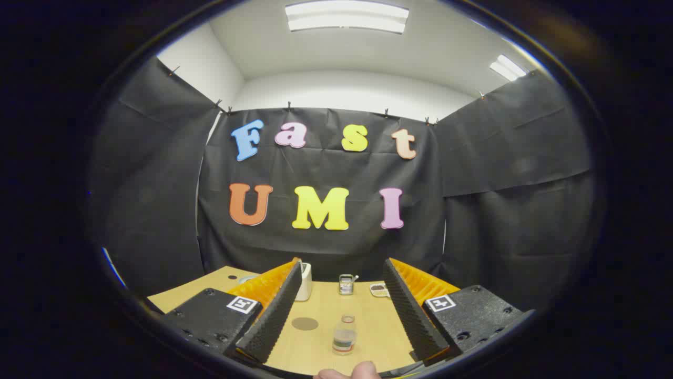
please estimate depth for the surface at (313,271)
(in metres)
Roughly 0.944m
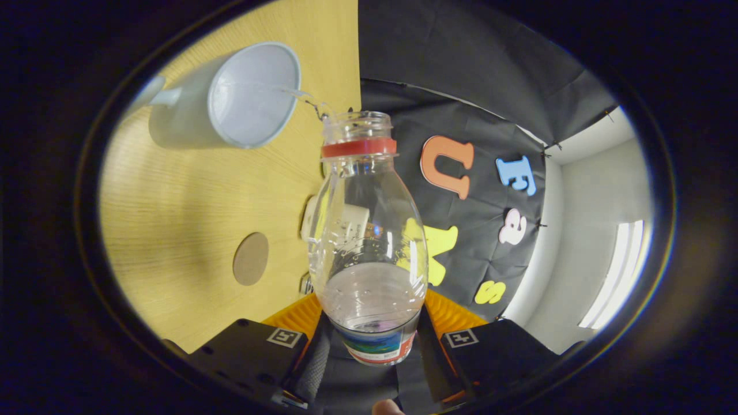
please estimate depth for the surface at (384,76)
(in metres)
Roughly 0.714m
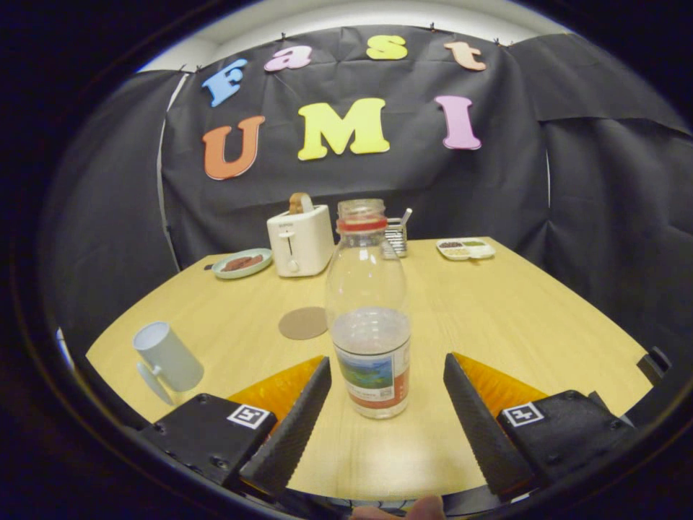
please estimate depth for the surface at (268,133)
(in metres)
Roughly 0.810m
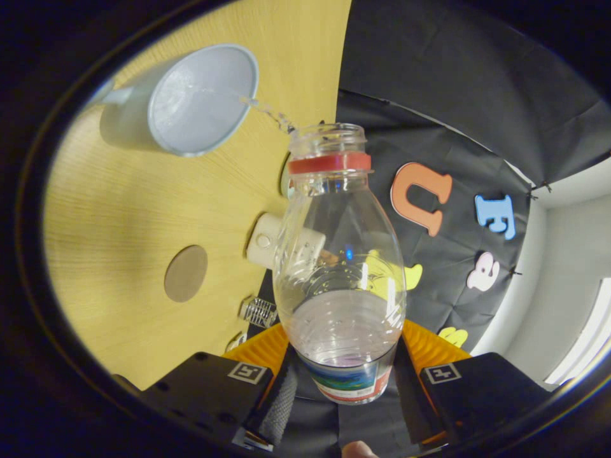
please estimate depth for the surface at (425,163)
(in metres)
Roughly 0.811m
